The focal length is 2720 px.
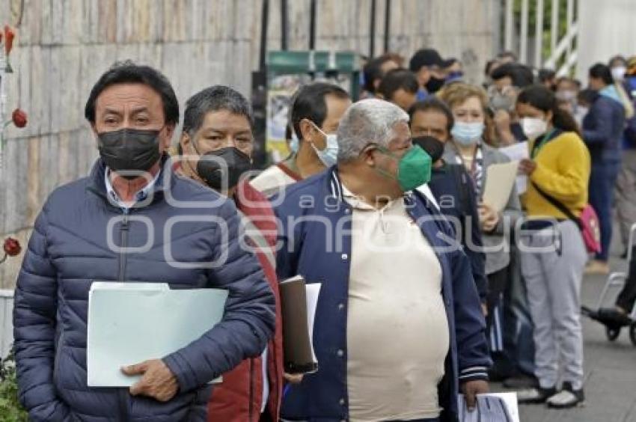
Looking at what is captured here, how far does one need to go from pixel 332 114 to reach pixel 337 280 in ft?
8.53

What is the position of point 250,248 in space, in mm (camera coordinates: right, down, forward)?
(-189, 103, 7589)

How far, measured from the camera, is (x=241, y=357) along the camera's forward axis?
7250mm

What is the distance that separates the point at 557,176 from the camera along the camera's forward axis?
16.2 metres

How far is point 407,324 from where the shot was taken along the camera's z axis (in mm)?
9214

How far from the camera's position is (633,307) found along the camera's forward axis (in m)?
19.4

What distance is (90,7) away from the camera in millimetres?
16494

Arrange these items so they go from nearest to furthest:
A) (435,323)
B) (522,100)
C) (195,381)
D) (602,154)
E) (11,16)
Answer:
(195,381), (435,323), (11,16), (522,100), (602,154)

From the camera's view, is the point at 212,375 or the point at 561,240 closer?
the point at 212,375

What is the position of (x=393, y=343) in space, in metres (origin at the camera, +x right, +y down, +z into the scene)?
(0.26, 0.45, 9.24)

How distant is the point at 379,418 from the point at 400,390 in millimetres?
120

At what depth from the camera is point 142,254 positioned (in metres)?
7.11

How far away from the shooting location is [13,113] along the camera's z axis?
36.4ft

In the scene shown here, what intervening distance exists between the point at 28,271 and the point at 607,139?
19.7 meters

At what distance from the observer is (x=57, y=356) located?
718 centimetres

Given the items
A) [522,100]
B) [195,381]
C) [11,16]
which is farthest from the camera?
[522,100]

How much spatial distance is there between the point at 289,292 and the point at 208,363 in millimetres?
1287

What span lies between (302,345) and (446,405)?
3.99 feet

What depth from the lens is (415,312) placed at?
30.2ft

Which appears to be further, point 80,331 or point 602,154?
point 602,154

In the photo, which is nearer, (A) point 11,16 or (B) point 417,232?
(B) point 417,232

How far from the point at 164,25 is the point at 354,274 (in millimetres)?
10121

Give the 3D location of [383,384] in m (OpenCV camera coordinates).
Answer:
(0.22, 0.59, 9.22)
